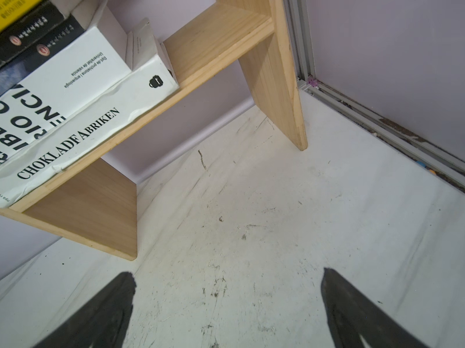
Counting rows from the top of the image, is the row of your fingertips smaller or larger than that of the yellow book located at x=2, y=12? Larger.
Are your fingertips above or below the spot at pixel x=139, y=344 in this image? Above.
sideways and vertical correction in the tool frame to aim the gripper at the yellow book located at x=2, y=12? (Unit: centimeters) 15.1 centimeters left / 11.7 centimeters up.
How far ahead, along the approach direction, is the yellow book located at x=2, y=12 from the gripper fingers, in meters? About 0.105 meters.
